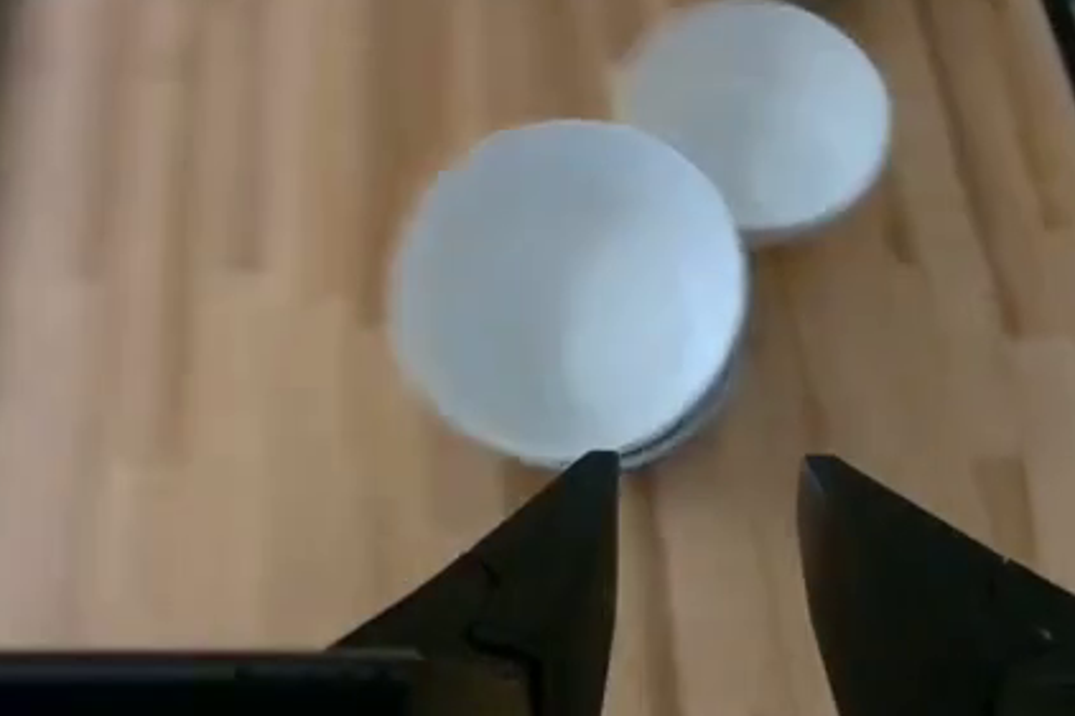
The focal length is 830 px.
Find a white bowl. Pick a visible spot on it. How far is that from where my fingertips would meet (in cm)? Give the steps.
Where the fingertips would meet: pixel (724, 494), depth ≈ 11.0 cm
White bowl: pixel (752, 87), depth ≈ 52.8 cm
Forward = object depth - fingertip depth = 52.8 - 11.0 = 41.8 cm
Right of the fingertips ≈ 5.7 cm
Down from the fingertips ≈ -18.7 cm
Distance = √(forward² + right² + down²) = √(41.8² + 5.7² + (-18.7)²) = 46.1 cm
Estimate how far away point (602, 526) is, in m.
0.09
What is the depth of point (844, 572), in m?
0.09
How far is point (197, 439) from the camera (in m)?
0.46
